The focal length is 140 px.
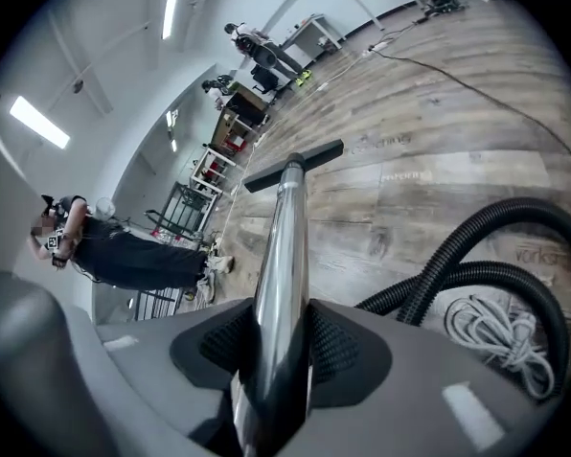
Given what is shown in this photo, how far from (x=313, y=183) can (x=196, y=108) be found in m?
6.68

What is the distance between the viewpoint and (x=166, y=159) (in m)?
4.38

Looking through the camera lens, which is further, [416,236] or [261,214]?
[261,214]

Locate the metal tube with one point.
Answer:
[284,239]

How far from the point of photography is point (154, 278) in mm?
729

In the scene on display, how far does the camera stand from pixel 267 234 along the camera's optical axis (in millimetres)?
677

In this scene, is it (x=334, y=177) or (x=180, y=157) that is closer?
(x=334, y=177)

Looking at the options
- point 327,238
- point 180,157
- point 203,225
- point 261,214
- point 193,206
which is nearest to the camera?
point 327,238

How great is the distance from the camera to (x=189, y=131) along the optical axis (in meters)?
5.01

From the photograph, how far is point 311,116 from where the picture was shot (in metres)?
0.88

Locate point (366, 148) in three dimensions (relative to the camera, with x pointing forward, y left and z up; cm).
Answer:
(41.4, -27.0, 26.9)

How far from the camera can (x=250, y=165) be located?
1.69m

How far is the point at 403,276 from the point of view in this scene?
0.22 meters

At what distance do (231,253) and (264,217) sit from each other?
0.40 m

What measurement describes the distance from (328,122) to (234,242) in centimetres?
96.6

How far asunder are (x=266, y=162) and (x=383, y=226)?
3.694 feet

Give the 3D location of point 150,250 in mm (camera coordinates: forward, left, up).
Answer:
(669, 795, -128)

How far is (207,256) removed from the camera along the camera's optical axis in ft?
2.98
